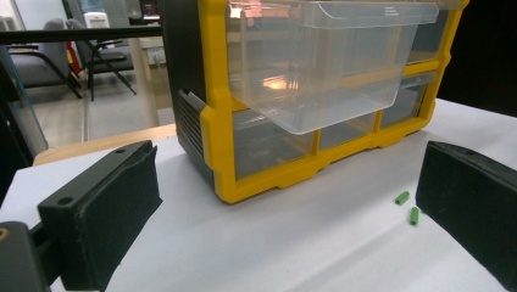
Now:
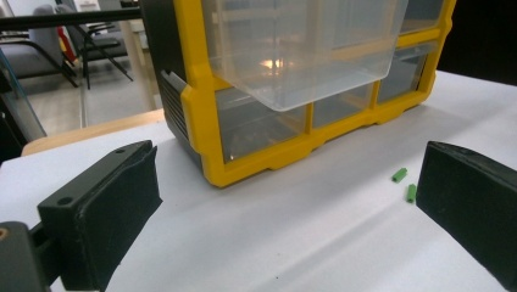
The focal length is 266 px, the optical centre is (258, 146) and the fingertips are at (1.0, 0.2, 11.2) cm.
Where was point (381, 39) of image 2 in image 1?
[385, 68]
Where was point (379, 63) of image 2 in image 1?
[383, 91]
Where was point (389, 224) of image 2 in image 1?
[394, 245]
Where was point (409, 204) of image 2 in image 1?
[412, 226]
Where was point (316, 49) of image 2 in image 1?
[325, 75]
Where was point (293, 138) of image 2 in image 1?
[300, 158]
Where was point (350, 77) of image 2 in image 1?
[357, 103]
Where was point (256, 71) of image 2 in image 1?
[271, 94]
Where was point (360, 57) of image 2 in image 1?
[365, 85]
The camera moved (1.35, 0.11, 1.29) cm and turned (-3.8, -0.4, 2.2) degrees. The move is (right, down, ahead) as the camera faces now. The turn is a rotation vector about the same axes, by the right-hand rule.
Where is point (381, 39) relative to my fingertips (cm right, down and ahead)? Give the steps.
In image 1: (385, 68)
Lens distortion: small
With the camera's turn undone = (385, 68) rotated by (3.8, 0.4, -2.2) degrees = (387, 43)
Disparity in x = 387 - 381 = 6 px, too small to triangulate
Depth ~ 19.7 cm
Right of the camera = (x - centre x) * depth / focal length = (381 - 258) * 19.7 / 266 = 9.1 cm
Down from the camera = (y - centre y) * depth / focal length = (39 - 146) * 19.7 / 266 = -7.9 cm
From the fingertips = (right, down, depth) - fingertips = (9.1, -7.9, 19.7) - (1.0, 0.2, 11.2) = (8.1, -8.1, 8.5) cm
Between the fingers? no
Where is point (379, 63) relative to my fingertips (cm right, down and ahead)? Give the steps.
In image 1: (383, 91)
Lens distortion: small
With the camera's turn undone = (383, 91) rotated by (3.8, 0.4, -2.2) degrees = (385, 67)
Disparity in x = 385 - 379 = 6 px, too small to triangulate
Depth ~ 20.6 cm
Right of the camera = (x - centre x) * depth / focal length = (379 - 258) * 20.6 / 266 = 9.4 cm
Down from the camera = (y - centre y) * depth / focal length = (63 - 146) * 20.6 / 266 = -6.4 cm
From the fingertips = (right, down, depth) - fingertips = (9.4, -6.4, 20.6) - (1.0, 0.2, 11.2) = (8.4, -6.6, 9.4) cm
Between the fingers? no
